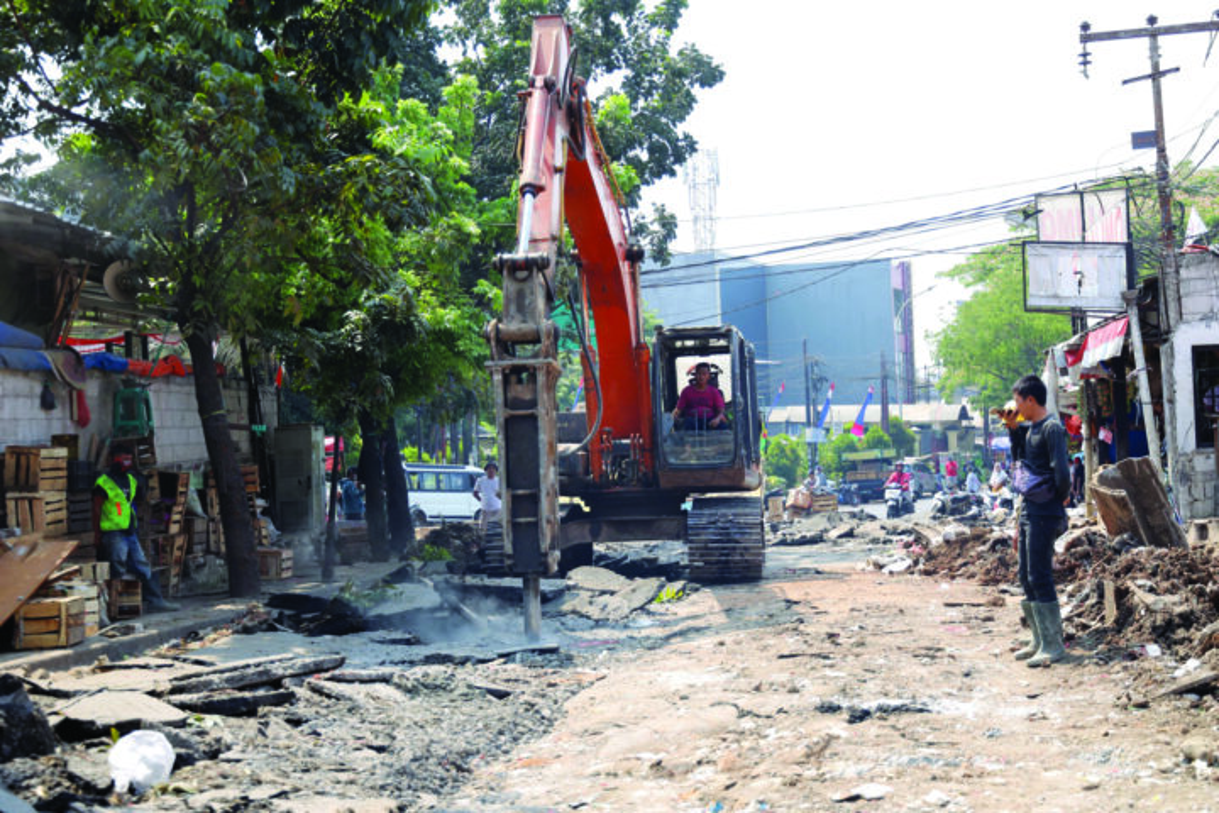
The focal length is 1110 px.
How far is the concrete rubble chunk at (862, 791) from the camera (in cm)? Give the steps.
Edges: (835, 795), (892, 789)
Real span ≈ 25.9 cm
Apparent span = √((892 − 835)² + (795 − 789)²) = 57 px
Depth = focal length × real span / apparent span = 1110 × 25.9 / 57 = 504.4 cm
